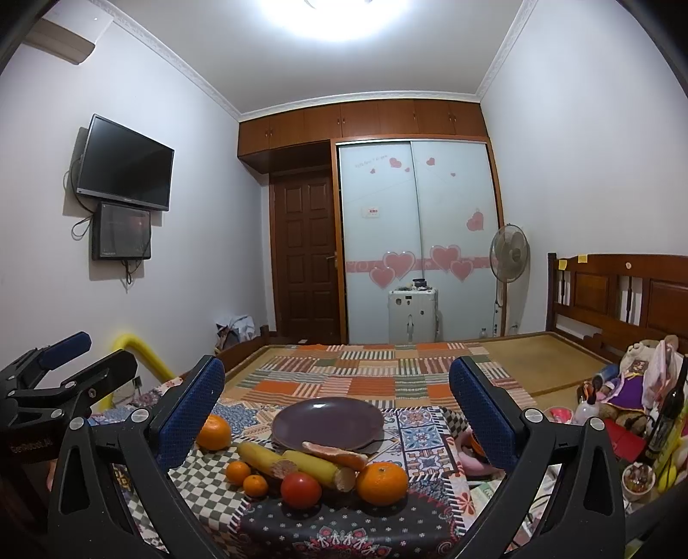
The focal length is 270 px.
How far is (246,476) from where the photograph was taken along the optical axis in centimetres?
27.4

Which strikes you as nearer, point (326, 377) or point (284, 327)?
point (326, 377)

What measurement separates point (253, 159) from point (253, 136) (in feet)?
0.86

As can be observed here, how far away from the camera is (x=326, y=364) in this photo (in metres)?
1.27

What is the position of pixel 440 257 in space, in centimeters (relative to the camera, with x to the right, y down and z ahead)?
(91.2, -24.8, 220.9)

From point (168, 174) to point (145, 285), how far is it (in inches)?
28.72

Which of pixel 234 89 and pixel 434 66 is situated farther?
pixel 234 89

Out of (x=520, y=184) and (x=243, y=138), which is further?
(x=243, y=138)

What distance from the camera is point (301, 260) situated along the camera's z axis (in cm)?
306.5

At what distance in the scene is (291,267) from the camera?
3092 mm

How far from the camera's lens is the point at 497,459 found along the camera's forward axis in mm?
65

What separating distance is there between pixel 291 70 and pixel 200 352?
2463mm

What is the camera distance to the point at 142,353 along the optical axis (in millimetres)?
1212

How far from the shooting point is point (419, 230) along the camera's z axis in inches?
87.93

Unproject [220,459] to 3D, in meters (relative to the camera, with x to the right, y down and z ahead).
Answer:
(-0.184, 0.277, 0.329)

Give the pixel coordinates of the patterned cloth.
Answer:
(344, 529)

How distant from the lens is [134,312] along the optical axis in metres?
1.21

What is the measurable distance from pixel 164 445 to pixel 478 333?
2526 mm
